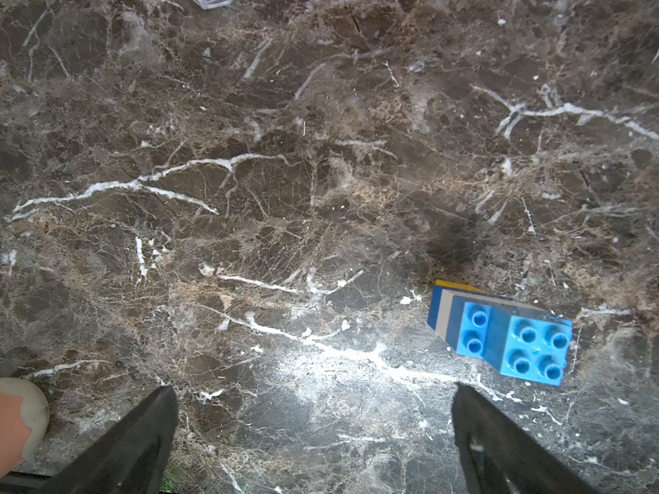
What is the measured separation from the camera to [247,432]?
286 mm

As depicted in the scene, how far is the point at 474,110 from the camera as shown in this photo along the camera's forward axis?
264 mm

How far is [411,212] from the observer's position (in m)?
0.270

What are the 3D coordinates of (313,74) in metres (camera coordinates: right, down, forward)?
(-0.016, -0.154, 0.265)

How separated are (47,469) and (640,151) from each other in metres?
0.677

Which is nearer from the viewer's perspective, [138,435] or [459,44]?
[138,435]

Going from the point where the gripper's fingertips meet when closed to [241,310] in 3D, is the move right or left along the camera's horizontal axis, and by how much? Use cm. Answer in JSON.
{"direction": "left", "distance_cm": 8.5}

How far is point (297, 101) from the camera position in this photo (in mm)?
266

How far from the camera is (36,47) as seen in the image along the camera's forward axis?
268 millimetres

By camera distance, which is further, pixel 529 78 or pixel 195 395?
pixel 195 395

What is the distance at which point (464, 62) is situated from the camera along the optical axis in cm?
26.2

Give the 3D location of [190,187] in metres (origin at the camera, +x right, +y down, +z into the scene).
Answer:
(-0.142, -0.056, 0.272)

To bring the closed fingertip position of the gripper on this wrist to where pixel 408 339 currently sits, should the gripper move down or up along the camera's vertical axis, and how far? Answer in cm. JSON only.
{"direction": "down", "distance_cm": 3.4}

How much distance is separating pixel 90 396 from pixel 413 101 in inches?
17.40

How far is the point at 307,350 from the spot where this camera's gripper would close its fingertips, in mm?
191

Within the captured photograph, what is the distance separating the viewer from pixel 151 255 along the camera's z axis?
0.277 metres

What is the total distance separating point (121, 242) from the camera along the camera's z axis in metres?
0.277

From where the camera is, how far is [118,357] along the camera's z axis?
28.4 cm

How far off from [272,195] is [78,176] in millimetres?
208

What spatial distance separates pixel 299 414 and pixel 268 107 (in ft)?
0.953

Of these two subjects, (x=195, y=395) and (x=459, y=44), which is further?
(x=195, y=395)

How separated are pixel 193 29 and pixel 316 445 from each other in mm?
410

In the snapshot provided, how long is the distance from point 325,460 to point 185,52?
0.412 meters

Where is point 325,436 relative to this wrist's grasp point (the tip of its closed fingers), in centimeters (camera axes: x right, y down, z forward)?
(0.1, 13.2, 18.9)

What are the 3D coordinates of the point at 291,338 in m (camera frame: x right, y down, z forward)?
(-0.039, 0.087, 0.279)
